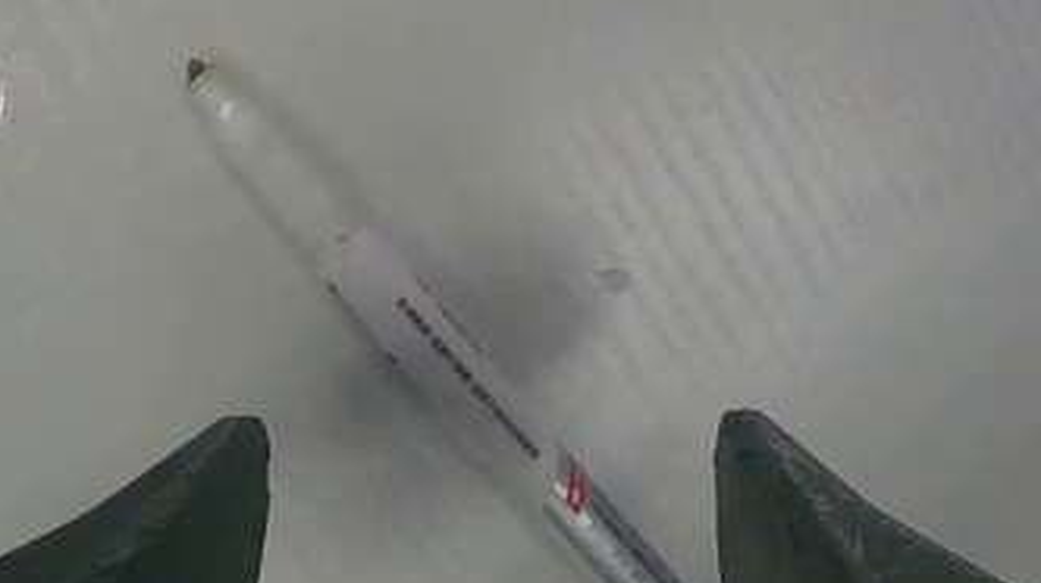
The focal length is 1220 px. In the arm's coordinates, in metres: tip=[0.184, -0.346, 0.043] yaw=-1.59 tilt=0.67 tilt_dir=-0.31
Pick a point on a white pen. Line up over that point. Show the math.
White pen: pixel (377, 286)
Where the gripper would land: (459, 375)
Gap right in the picture ≈ -0.011 m
Gap up in the picture ≈ 0.014 m
Picture right, in the arm's axes = (cos(yaw), sin(yaw)) = (cos(-1.59), sin(-1.59)) = (-0.019, -1.000)
Picture up, in the arm's axes = (-sin(yaw), cos(yaw)) = (1.000, -0.019)
Move = gap right * picture right + gap up * picture up = -0.011 * (-0.019, -1.000) + 0.014 * (1.000, -0.019) = (0.014, 0.011) m
New position = tip + move = (0.184, -0.346) + (0.014, 0.011) = (0.198, -0.335) m
Length of the move = sqrt(0.014^2 + 0.011^2) = 0.018 m
Lined up already (within 0.02 m)? 0.018 < 0.02, so yes
